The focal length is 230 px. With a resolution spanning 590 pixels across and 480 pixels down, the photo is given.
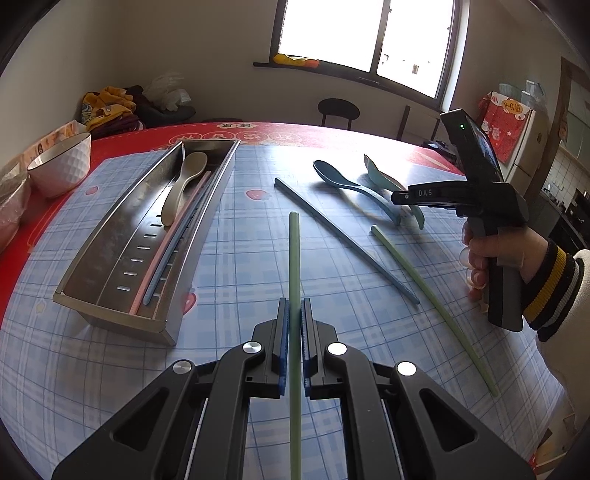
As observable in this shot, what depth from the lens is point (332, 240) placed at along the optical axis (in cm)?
22.2

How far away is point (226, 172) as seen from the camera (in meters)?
0.25

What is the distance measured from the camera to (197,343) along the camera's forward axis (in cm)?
12.9

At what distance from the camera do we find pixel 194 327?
13.7 cm

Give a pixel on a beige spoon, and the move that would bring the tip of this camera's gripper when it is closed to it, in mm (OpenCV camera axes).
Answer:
(177,187), offset (-126, -98, 90)

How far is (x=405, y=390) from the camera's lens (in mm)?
54

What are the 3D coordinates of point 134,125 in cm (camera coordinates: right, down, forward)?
(-57.2, -43.0, 58.2)

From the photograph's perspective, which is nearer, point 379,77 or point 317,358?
point 317,358

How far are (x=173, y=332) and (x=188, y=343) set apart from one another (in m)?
0.01

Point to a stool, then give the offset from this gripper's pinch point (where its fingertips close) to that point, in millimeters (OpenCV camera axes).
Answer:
(338, 111), offset (259, -800, 987)

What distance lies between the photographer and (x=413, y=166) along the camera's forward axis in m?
0.47

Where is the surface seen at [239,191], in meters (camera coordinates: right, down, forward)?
(-0.065, -0.065, 0.265)

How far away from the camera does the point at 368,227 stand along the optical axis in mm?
247

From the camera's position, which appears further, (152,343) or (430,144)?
(430,144)

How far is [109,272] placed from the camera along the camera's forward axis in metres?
0.15

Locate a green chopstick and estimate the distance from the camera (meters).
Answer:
(294, 255), 0.141 meters

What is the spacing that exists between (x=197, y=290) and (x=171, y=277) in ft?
0.15

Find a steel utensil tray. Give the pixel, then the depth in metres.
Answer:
(111, 259), 0.151 metres

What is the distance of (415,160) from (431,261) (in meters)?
0.42

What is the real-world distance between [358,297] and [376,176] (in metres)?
0.22

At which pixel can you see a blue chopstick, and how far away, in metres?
(343, 236), 0.224 metres

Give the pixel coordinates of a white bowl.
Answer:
[61,163]

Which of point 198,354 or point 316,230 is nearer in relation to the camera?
point 198,354
